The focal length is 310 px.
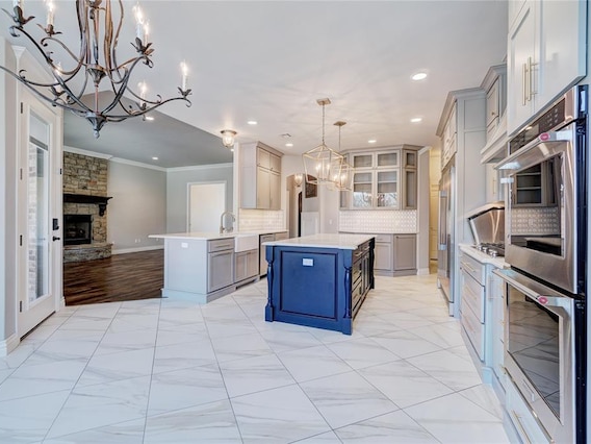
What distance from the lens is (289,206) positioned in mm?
7624

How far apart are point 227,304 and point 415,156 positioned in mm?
4667

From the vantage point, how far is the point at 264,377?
218 centimetres

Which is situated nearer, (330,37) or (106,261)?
(330,37)

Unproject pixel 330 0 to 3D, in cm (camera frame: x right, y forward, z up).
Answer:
(23, 207, 149)

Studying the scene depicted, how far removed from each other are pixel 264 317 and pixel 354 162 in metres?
4.09

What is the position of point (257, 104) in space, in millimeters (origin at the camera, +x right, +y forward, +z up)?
(-489, 3899, 1496)

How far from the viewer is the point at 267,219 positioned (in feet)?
21.6

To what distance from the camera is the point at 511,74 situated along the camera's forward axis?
1.71 meters

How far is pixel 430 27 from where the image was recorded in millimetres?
2375

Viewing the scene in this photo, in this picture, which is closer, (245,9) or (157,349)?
(245,9)

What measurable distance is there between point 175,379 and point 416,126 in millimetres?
4663

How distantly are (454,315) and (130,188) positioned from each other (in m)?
9.27

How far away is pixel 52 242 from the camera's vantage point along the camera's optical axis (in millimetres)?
3426

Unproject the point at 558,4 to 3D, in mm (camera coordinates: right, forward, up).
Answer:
(962, 1158, 796)

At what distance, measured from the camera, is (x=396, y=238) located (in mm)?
6164

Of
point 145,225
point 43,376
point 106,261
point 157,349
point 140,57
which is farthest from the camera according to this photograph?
point 145,225

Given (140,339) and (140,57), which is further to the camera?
(140,339)

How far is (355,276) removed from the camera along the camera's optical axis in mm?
3538

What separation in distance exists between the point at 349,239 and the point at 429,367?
181cm

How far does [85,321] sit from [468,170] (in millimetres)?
4589

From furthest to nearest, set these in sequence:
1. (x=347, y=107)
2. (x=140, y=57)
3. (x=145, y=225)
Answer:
1. (x=145, y=225)
2. (x=347, y=107)
3. (x=140, y=57)

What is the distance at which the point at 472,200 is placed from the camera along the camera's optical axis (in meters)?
3.56
